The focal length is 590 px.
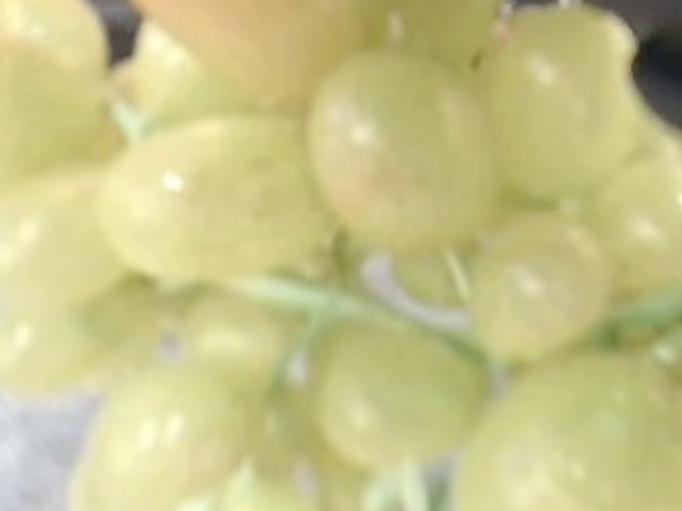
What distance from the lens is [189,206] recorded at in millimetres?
87

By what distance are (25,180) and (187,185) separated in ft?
0.11

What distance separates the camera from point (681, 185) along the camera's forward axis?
83 mm

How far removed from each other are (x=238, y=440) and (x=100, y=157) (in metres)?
0.05

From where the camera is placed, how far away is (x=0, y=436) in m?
0.58

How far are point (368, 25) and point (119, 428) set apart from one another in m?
0.08

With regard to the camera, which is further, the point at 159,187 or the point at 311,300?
the point at 311,300

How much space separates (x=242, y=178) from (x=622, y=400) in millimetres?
66

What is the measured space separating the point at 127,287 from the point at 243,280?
0.03 meters

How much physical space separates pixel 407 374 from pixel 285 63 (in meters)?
0.05

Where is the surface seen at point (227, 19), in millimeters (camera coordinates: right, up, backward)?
(-15, 31, -80)

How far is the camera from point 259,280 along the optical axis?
104mm

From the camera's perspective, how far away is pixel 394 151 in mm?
75

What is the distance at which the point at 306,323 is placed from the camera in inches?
4.33

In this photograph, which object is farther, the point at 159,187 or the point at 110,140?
the point at 110,140

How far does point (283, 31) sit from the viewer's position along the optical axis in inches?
3.19

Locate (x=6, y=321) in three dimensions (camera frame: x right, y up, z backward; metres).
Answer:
(-0.059, -0.011, -0.120)

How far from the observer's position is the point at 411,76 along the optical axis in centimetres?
7.7

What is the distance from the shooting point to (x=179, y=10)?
0.08m

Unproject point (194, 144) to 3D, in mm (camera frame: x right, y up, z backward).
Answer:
(-20, 16, -89)

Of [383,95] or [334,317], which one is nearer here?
[383,95]
